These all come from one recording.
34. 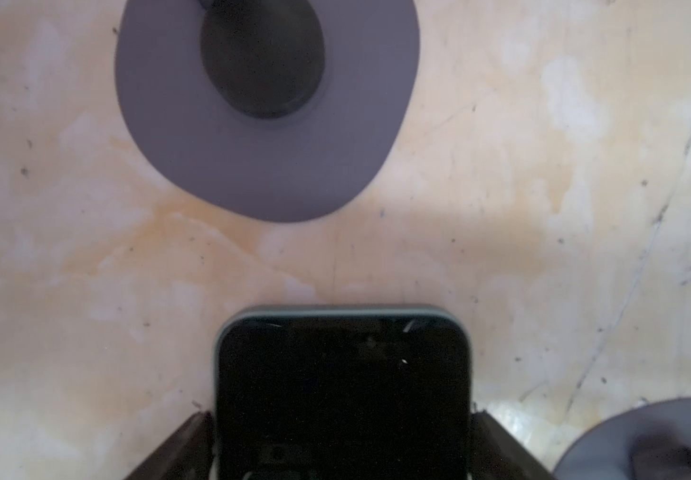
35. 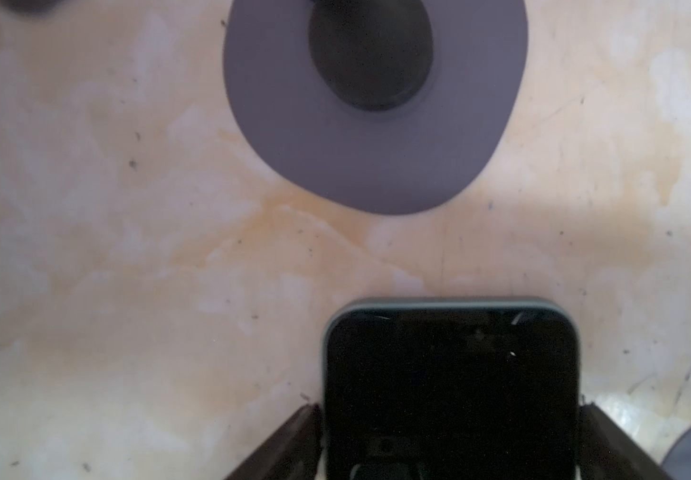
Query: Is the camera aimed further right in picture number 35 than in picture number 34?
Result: no
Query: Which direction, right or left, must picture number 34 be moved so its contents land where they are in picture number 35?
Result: right
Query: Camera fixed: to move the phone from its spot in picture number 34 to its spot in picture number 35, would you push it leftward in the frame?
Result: no
